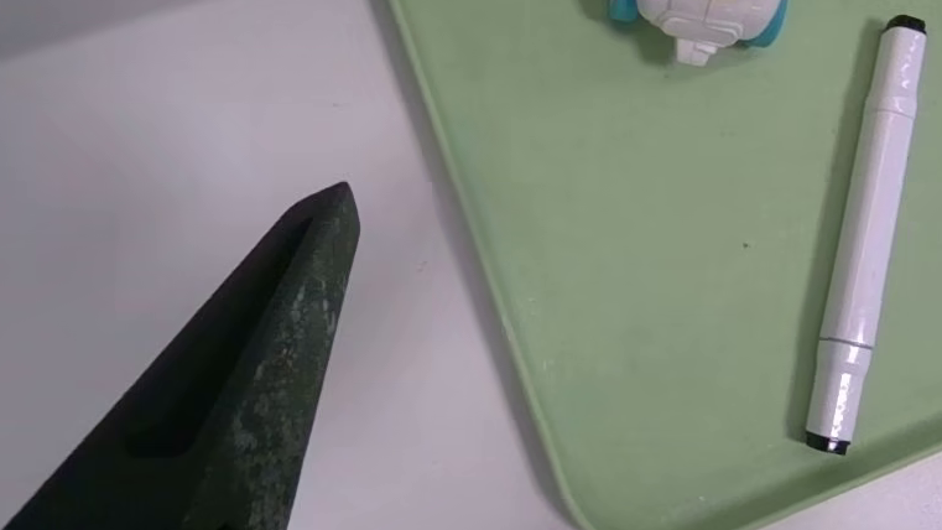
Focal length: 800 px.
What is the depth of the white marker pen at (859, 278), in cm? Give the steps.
Real size ≈ 15.2 cm
Edge pixels: (825, 450), (911, 19)
Apparent size = √((911 − 825)² + (450 − 19)²) = 439 px
Depth = focal length × real size / apparent size = 800 × 15.2 / 439 = 27.7 cm
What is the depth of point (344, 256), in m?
0.12
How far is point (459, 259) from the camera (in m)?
0.27
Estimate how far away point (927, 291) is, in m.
0.28
